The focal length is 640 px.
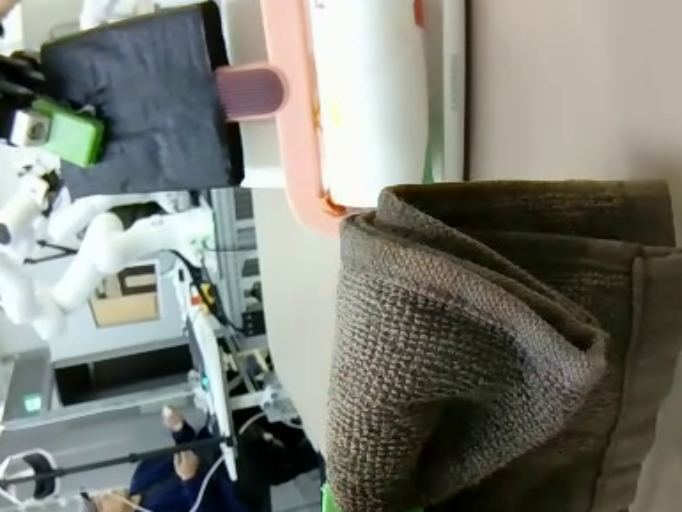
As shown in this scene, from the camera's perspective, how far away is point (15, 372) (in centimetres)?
521.8

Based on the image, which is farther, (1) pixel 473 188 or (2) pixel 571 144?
(2) pixel 571 144

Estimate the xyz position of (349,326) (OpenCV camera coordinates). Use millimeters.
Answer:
(2, 13, 119)

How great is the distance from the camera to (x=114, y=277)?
279.6 cm

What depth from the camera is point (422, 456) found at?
0.118 metres

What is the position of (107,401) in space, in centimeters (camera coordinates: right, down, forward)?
(-198.0, 119.3, 512.1)

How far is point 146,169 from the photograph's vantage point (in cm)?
29.8

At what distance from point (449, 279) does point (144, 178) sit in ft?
0.733

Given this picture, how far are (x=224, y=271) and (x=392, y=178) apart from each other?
73.03 inches

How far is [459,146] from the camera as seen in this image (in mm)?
278

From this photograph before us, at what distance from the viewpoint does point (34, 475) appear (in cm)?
195.5

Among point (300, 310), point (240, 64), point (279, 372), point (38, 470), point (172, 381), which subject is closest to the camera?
point (240, 64)

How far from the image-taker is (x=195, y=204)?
2252 millimetres

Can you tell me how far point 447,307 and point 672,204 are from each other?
0.342ft

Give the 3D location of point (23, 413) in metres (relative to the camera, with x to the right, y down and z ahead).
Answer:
(-2.735, 1.297, 4.983)

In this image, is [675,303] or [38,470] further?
[38,470]

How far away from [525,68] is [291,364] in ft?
1.705

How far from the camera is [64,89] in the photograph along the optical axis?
0.286 metres

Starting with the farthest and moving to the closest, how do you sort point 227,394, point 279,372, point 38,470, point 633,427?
point 227,394
point 38,470
point 279,372
point 633,427

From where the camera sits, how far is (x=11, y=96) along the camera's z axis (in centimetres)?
27.6

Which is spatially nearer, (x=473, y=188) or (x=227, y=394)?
(x=473, y=188)

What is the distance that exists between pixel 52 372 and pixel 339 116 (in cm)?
569.2

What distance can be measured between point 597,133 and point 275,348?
0.598 m
